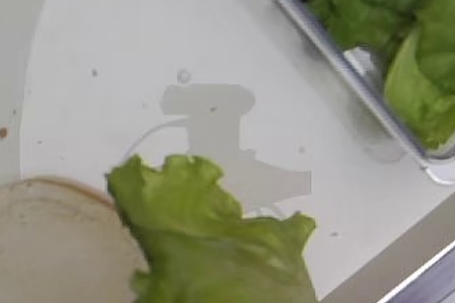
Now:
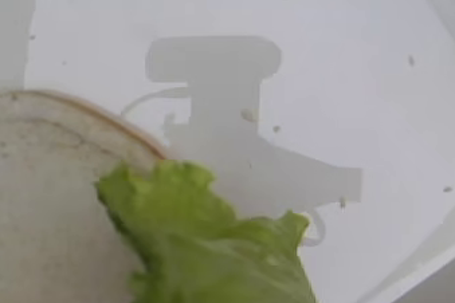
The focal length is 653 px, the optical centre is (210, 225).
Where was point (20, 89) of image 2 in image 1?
[33, 178]
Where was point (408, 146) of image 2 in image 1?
[305, 203]
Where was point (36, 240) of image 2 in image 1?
[47, 280]
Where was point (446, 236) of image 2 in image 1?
[337, 264]
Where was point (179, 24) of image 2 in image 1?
[141, 127]
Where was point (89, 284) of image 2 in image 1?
out of view
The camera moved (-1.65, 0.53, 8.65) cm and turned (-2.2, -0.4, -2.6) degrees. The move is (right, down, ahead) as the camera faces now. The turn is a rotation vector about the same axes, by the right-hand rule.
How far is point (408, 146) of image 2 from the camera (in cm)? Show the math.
In image 1: (305, 203)
Lens distortion: small
Corrected for the turn = (305, 203) rotated by (2.2, 0.4, 2.6) degrees = (311, 182)
Disparity in x = 311 − 408 = -97 px
Pixels from centre = 311 − 210 = 101 px
Depth = (focal length × move right − pixels from centre × move ahead) / disparity = (653 × (-1.65) − 101 × 8.65) / (-97) = (-1077.45 − 873.65) / (-97) = -1951.1 / (-97) = 20.1 cm
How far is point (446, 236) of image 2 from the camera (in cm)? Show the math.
In image 1: (337, 264)
Lens distortion: small
Corrected for the turn = (337, 264) rotated by (2.2, 0.4, 2.6) degrees = (340, 245)
Disparity in x = 340 − 446 = -106 px
Pixels from centre = 340 − 210 = 130 px
Depth = (focal length × move right − pixels from centre × move ahead) / disparity = (653 × (-1.65) − 130 × 8.65) / (-106) = (-1077.45 − 1124.5) / (-106) = -2201.95 / (-106) = 20.8 cm
